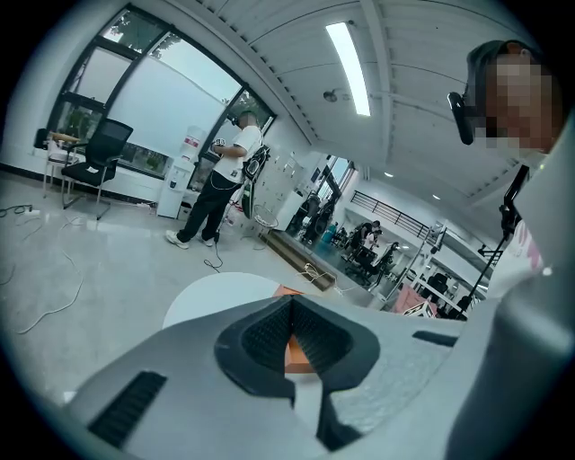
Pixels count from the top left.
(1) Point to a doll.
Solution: not in the image
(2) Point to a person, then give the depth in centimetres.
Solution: [215, 185], 127 cm
